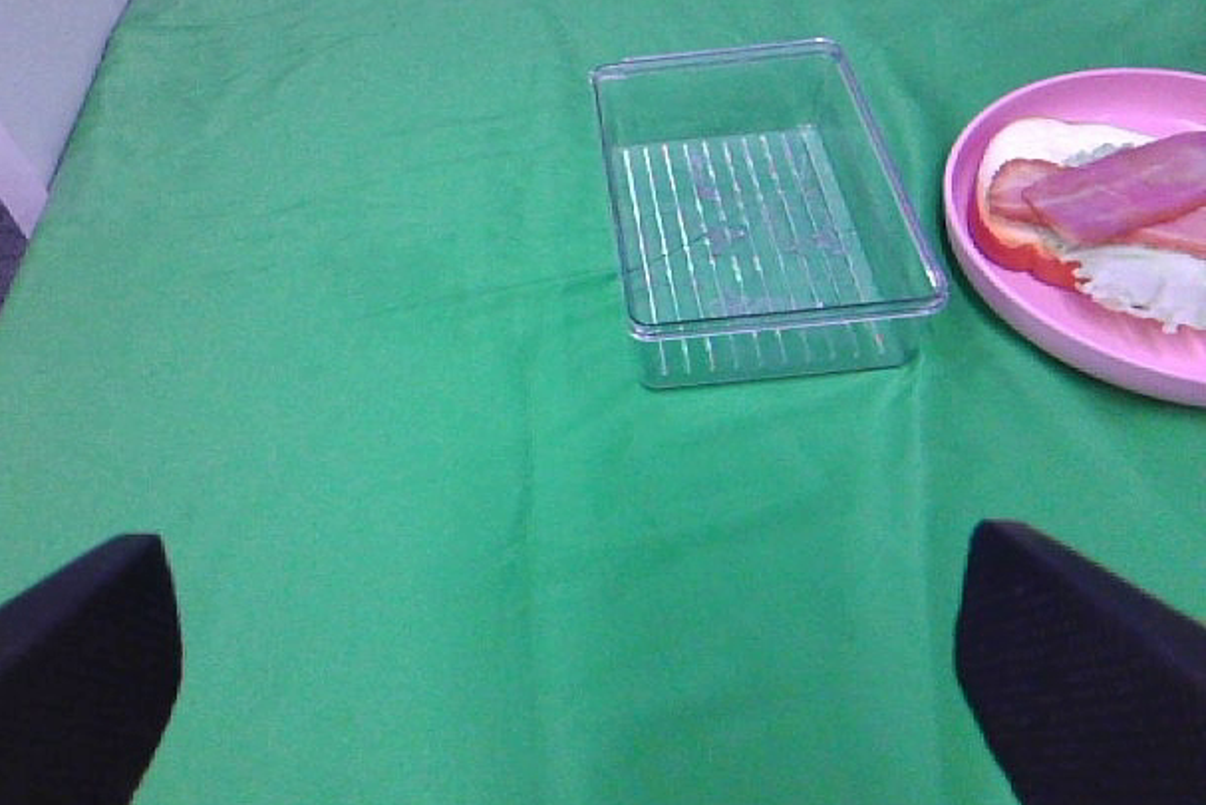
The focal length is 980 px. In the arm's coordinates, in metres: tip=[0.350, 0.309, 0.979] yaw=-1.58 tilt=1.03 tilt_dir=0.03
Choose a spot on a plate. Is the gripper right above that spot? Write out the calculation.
Plate: pixel (1123, 350)
Spot straight below the gripper: below the picture
Gap right in the picture ≈ 0.230 m
Gap up in the picture ≈ 0.210 m
Picture right, in the arm's axes = (cos(yaw), sin(yaw)) = (cos(-1.58), sin(-1.58)) = (-0.009, -1.000)
Picture up, in the arm's axes = (-sin(yaw), cos(yaw)) = (1.000, -0.009)
Move = gap right * picture right + gap up * picture up = 0.230 * (-0.009, -1.000) + 0.210 * (1.000, -0.009) = (0.208, -0.232) m
Goal = tip + move = (0.350, 0.309) + (0.208, -0.232) = (0.558, 0.077) m
Length of the move = sqrt(0.208^2 + (-0.232)^2) = 0.312 m
Lined up (within 0.02 m)? 0.312 >= 0.02, so no
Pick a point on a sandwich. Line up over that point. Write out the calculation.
Sandwich: pixel (1089, 207)
Spot straight below the gripper: below the picture
Gap right in the picture ≈ 0.227 m
Gap up in the picture ≈ 0.273 m
Picture right, in the arm's axes = (cos(yaw), sin(yaw)) = (cos(-1.58), sin(-1.58)) = (-0.009, -1.000)
Picture up, in the arm's axes = (-sin(yaw), cos(yaw)) = (1.000, -0.009)
Move = gap right * picture right + gap up * picture up = 0.227 * (-0.009, -1.000) + 0.273 * (1.000, -0.009) = (0.271, -0.229) m
Goal = tip + move = (0.350, 0.309) + (0.271, -0.229) = (0.621, 0.080) m
Length of the move = sqrt(0.271^2 + (-0.229)^2) = 0.355 m
Lined up before moving (within 0.02 m)? 0.355 >= 0.02, so no
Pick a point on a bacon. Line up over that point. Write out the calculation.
Bacon: pixel (1137, 187)
Spot straight below the gripper: below the picture
Gap right in the picture ≈ 0.246 m
Gap up in the picture ≈ 0.275 m
Picture right, in the arm's axes = (cos(yaw), sin(yaw)) = (cos(-1.58), sin(-1.58)) = (-0.009, -1.000)
Picture up, in the arm's axes = (-sin(yaw), cos(yaw)) = (1.000, -0.009)
Move = gap right * picture right + gap up * picture up = 0.246 * (-0.009, -1.000) + 0.275 * (1.000, -0.009) = (0.273, -0.248) m
Goal = tip + move = (0.350, 0.309) + (0.273, -0.248) = (0.623, 0.061) m
Length of the move = sqrt(0.273^2 + (-0.248)^2) = 0.369 m
Lined up before moving (within 0.02 m)? 0.369 >= 0.02, so no
